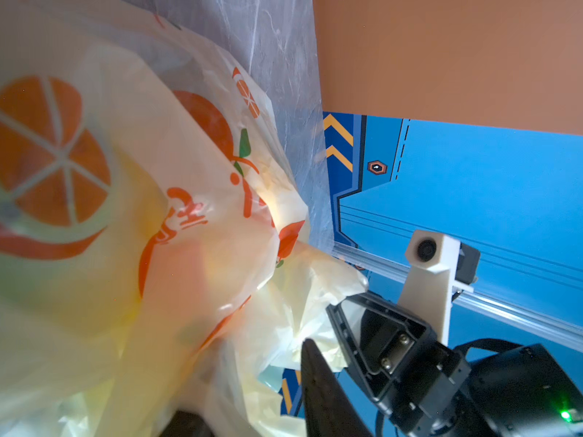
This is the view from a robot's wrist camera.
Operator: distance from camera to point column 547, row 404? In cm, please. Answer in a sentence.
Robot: Measured from the camera, point column 547, row 404 is 19.3 cm away.
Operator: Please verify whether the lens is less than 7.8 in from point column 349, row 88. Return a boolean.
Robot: false
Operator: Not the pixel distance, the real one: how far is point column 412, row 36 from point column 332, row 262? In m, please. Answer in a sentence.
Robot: A string stretched from point column 412, row 36 to point column 332, row 262 would measure 0.352 m.
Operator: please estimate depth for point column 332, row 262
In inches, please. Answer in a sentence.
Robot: The depth of point column 332, row 262 is 7.8 in.
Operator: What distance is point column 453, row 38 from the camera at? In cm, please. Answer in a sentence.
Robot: Point column 453, row 38 lies at roughly 35.3 cm from the camera.
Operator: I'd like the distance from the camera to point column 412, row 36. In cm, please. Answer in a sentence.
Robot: Point column 412, row 36 sits 36.7 cm from the camera.
